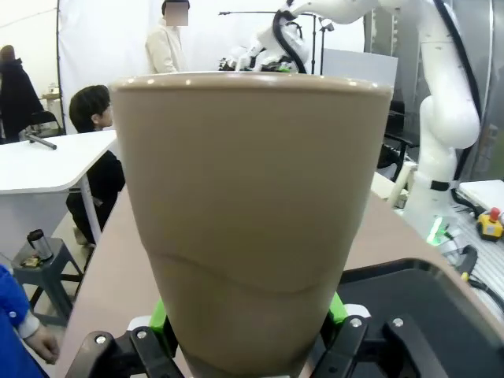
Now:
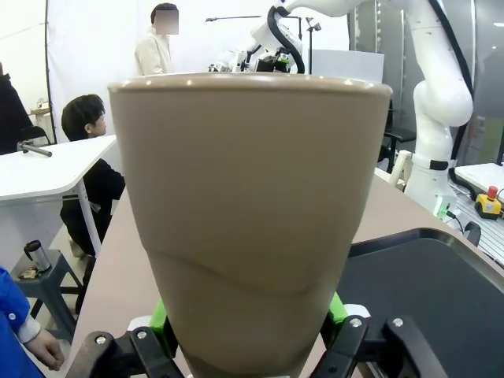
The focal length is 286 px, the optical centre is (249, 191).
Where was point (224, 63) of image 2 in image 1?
[235, 58]
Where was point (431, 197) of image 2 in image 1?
[430, 217]
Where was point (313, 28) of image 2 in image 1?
[326, 29]
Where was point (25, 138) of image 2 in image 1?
[36, 123]
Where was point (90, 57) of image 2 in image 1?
[102, 46]
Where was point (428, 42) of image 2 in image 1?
[437, 58]
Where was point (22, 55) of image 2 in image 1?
[35, 39]
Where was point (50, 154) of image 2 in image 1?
[54, 147]
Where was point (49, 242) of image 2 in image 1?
[52, 229]
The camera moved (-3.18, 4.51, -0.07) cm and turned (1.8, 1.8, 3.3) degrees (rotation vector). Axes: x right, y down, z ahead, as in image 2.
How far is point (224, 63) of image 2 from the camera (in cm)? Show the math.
Match in image 1: (235, 58)
Lens distortion: too large to triangulate
Depth by eye ≈ 198.3 cm
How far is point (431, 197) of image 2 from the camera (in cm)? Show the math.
Match in image 1: (430, 217)
Lens distortion: too large to triangulate
Depth by eye ≈ 65.5 cm
